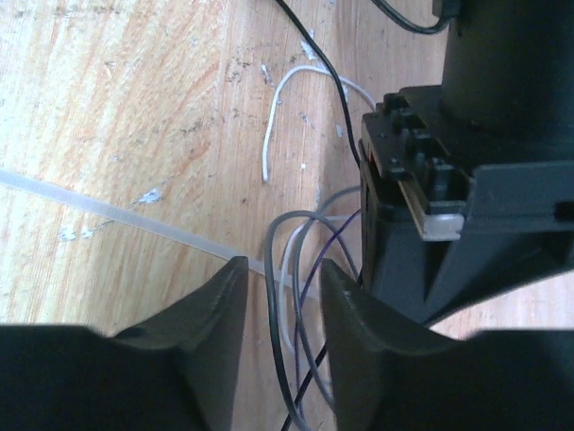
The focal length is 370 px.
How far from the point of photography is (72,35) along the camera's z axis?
12.6cm

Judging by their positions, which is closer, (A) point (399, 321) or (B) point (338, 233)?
(A) point (399, 321)

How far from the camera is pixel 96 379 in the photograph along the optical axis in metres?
0.044

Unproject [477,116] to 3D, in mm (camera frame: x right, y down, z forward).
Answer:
(52, -27, 101)

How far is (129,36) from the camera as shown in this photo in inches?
5.42

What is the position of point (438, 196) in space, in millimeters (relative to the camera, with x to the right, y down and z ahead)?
(36, -5, 88)

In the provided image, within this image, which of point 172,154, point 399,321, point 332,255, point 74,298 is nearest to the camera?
point 399,321

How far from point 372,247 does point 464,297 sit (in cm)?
4.7

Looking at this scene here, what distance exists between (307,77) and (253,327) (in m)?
0.124

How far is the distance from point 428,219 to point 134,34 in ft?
0.407

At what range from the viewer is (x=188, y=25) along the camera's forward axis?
0.152m

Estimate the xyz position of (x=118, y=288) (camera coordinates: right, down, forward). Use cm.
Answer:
(-5.8, 2.5, 12.7)

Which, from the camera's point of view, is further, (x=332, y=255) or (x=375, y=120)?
(x=332, y=255)

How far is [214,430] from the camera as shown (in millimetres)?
98

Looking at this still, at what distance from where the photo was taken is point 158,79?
142 millimetres

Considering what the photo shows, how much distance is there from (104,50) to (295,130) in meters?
0.086

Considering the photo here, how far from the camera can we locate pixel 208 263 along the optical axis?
14.8 cm

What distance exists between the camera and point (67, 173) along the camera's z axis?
0.398 feet

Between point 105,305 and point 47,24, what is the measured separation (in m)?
0.094

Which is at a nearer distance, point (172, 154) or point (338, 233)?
point (172, 154)

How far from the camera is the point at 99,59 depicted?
5.14 inches

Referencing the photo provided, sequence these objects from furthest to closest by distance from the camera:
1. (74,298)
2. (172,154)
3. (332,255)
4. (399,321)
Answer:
1. (332,255)
2. (172,154)
3. (74,298)
4. (399,321)
